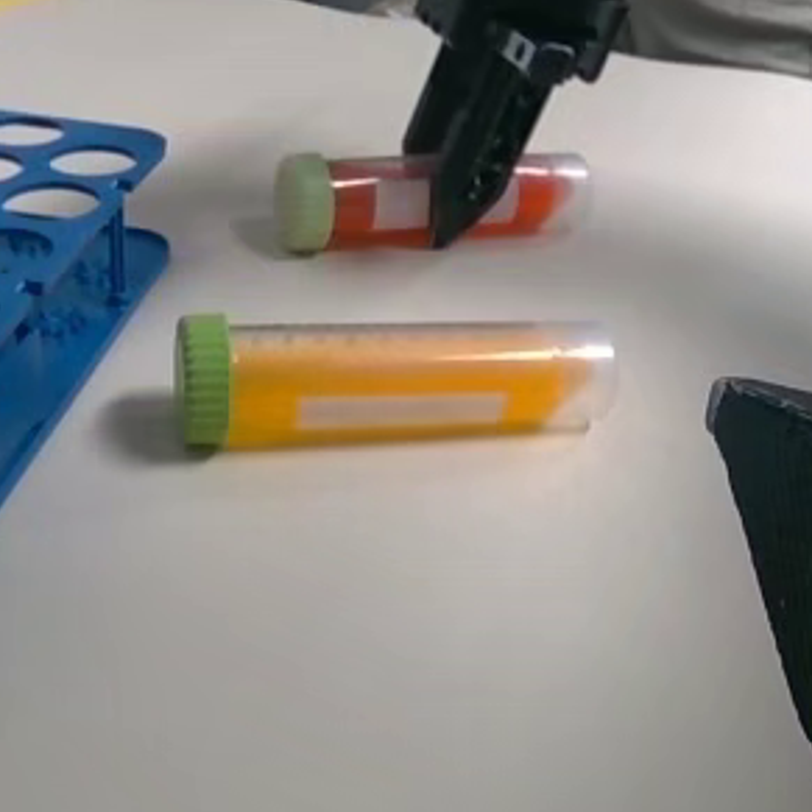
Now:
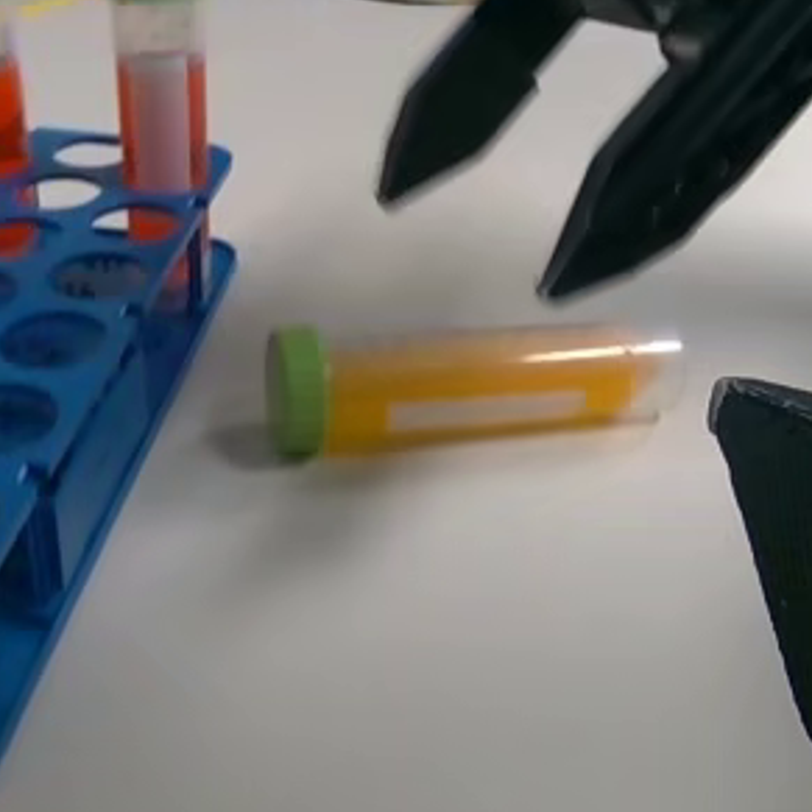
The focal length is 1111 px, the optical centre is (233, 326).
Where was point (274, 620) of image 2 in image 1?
[154, 619]
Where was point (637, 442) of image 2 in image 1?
[566, 450]
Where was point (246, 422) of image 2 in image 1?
[152, 412]
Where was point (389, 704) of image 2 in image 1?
[266, 712]
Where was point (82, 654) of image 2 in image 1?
out of view
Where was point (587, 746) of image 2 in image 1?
[476, 765]
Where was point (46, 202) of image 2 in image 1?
out of view
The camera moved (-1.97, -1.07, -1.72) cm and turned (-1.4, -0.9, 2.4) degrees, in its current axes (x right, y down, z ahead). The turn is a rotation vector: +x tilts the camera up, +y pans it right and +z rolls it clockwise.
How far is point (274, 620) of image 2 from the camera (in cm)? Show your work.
In image 1: (154, 619)
Lens distortion: small
Without the rotation = (154, 619) rotated by (1.4, 0.9, -2.4) degrees = (184, 593)
Disparity in x = 184 - 274 = -90 px
Pixels from centre = 184 - 233 = -49 px
Depth = (focal length × move right - pixels from centre × move ahead) / disparity = (1111 × (-1.97) - (-49) × (-1.72)) / (-90) = (-2188.67 - 84.28) / (-90) = -2272.95 / (-90) = 25.3 cm
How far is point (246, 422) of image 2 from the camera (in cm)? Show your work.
In image 1: (152, 412)
Lens distortion: small
Without the rotation = (152, 412) rotated by (1.4, 0.9, -2.4) degrees = (173, 388)
Disparity in x = 173 - 246 = -73 px
Pixels from centre = 173 - 233 = -60 px
Depth = (focal length × move right - pixels from centre × move ahead) / disparity = (1111 × (-1.97) - (-60) × (-1.72)) / (-73) = (-2188.67 - 103.2) / (-73) = -2291.87 / (-73) = 31.4 cm
